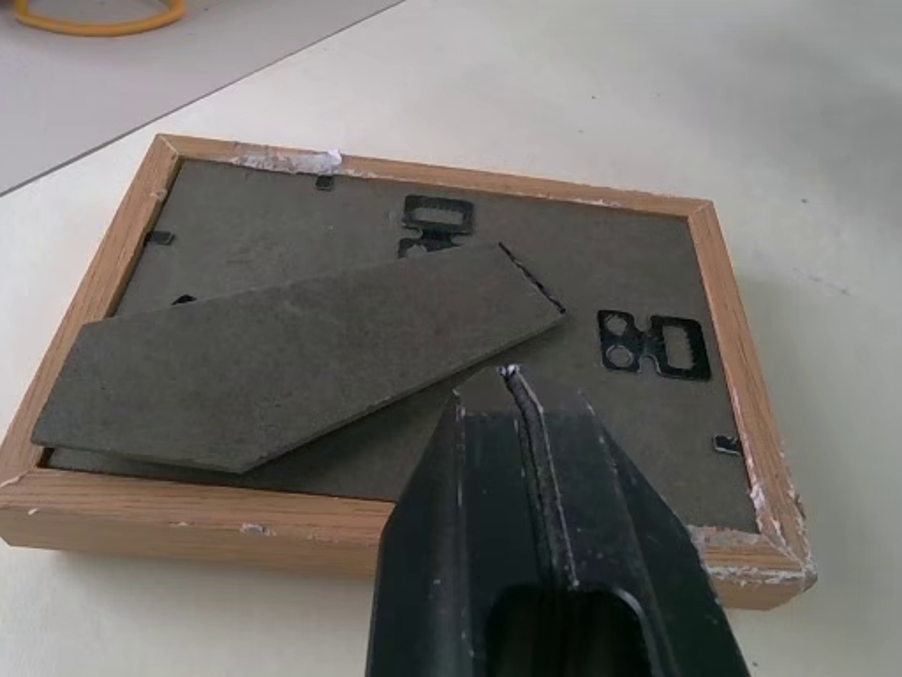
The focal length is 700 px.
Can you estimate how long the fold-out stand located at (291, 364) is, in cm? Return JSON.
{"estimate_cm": 11.5}
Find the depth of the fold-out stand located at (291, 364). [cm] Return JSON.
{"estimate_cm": 14.5}
